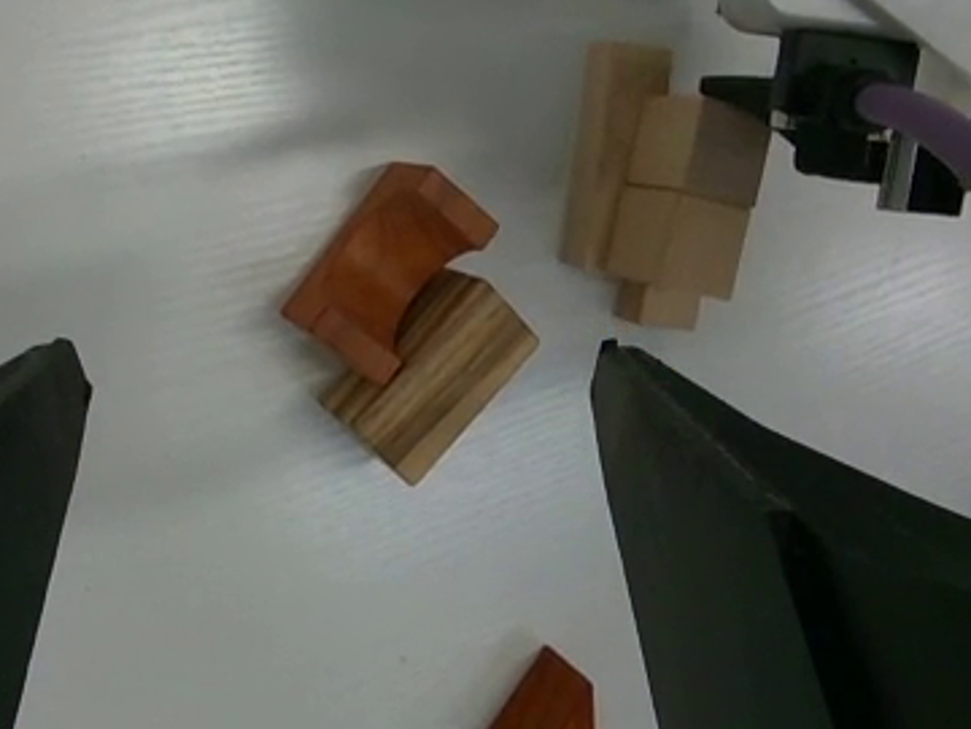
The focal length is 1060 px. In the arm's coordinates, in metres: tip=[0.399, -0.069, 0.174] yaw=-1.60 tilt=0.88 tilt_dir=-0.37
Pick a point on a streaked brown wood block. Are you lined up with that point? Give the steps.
Streaked brown wood block: at (467, 344)
Spot straight below the gripper: (142, 274)
Offset right in the image ~ 0.091 m
Offset up in the image ~ -0.022 m
Image right, in the arm's axes = (cos(yaw), sin(yaw)) = (cos(-1.60), sin(-1.60)) = (-0.029, -1.000)
Image up, in the arm's axes = (-sin(yaw), cos(yaw)) = (1.000, -0.029)
Move = offset right * image right + offset up * image up = 0.091 * (-0.029, -1.000) + (-0.022) * (1.000, -0.029) = (-0.025, -0.090) m
Target = tip + move = (0.399, -0.069) + (-0.025, -0.090) = (0.374, -0.159) m
Length of the move = sqrt((-0.025)**2 + (-0.090)**2) = 0.093 m
Lined up (within 0.02 m)? 0.093 >= 0.02, so no
